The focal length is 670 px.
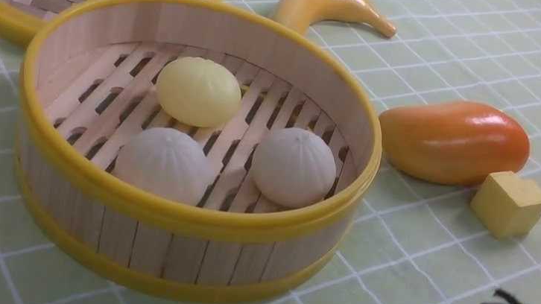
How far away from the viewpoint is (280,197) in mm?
392

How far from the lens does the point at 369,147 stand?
1.370 feet

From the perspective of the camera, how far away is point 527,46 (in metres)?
0.812

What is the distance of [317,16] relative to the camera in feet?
2.092

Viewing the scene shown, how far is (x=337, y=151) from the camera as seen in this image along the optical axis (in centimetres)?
45.0

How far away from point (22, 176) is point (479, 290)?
0.974ft

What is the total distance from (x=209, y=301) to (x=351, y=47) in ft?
1.219

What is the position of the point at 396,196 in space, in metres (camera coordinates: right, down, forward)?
(0.094, 0.033, 0.499)

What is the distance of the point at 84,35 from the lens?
17.32 inches

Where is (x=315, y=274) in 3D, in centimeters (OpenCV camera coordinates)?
(2.8, 7.5, 40.9)

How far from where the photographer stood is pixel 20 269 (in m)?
0.347

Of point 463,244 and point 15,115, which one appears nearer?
point 15,115

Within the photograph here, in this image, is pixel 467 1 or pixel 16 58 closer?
pixel 16 58

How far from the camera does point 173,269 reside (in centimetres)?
34.6

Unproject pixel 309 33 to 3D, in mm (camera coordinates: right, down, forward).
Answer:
(38, -114, 658)

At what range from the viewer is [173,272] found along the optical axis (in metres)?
0.347

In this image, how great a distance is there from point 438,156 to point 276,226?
0.191 metres

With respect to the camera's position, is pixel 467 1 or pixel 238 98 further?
pixel 467 1

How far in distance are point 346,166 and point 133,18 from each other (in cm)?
17.8

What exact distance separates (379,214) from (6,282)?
253 mm

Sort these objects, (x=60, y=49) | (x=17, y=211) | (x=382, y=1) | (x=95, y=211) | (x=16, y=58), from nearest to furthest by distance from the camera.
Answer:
1. (x=95, y=211)
2. (x=17, y=211)
3. (x=60, y=49)
4. (x=16, y=58)
5. (x=382, y=1)

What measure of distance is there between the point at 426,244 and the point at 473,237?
0.046m

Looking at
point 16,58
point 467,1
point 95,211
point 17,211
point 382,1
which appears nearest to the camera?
point 95,211
